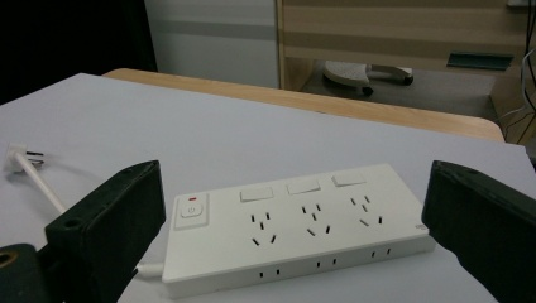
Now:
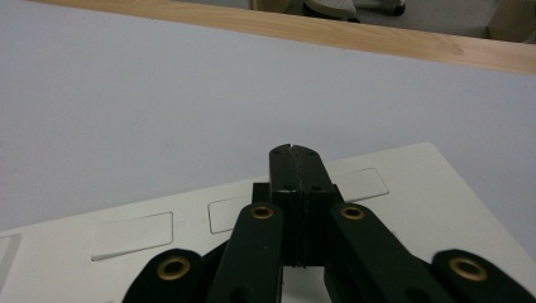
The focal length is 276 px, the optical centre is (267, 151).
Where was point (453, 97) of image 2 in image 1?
[411, 146]
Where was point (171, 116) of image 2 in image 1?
[254, 152]
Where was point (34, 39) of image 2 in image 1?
[163, 109]
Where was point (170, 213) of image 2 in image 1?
[270, 188]
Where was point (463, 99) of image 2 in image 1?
[417, 147]
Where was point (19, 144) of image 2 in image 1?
[176, 164]
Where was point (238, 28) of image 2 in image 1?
[282, 103]
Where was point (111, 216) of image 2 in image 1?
[245, 188]
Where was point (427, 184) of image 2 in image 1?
[384, 180]
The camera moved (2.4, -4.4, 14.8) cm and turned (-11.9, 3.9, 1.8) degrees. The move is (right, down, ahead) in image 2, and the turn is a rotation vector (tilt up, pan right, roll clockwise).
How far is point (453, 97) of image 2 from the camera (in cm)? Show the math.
Same point in image 1: (411, 146)
Lens distortion: small
Corrected for the turn = (411, 146) rotated by (11.9, -3.9, -1.8) degrees = (390, 84)
Disparity in x = 390 - 453 = -63 px
Pixels from centre = 390 - 267 = 123 px
Depth = (focal length * move right - pixels from centre * move ahead) / disparity = (276 * 2.4 - 123 * 14.8) / (-63) = (662.4 - 1820.4) / (-63) = -1158 / (-63) = 18.4 cm
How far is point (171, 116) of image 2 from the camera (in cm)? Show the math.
Same point in image 1: (254, 152)
Lens distortion: small
Corrected for the turn = (254, 152) rotated by (11.9, -3.9, -1.8) degrees = (234, 94)
Disparity in x = 234 - 171 = 63 px
Pixels from centre = 234 - 267 = -33 px
Depth = (focal length * move right - pixels from centre * move ahead) / disparity = (276 * 2.4 - (-33) * 14.8) / 63 = (662.4 - (-488.4)) / 63 = 1150.8 / 63 = 18.3 cm
